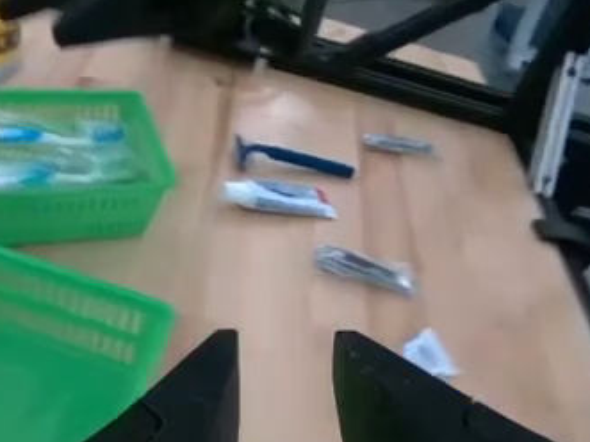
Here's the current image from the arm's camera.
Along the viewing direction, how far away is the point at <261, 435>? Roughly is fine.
About 33 cm from the camera.

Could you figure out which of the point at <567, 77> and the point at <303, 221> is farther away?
The point at <567, 77>, by depth.

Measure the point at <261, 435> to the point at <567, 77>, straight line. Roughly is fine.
About 52 cm apart.

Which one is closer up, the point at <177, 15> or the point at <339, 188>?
The point at <177, 15>, by the look of it.

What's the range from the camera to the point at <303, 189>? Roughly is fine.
Somewhere near 50 cm.

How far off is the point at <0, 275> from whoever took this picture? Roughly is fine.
Its depth is about 30 cm.

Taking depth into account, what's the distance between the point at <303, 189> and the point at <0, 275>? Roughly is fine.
Somewhere around 26 cm.

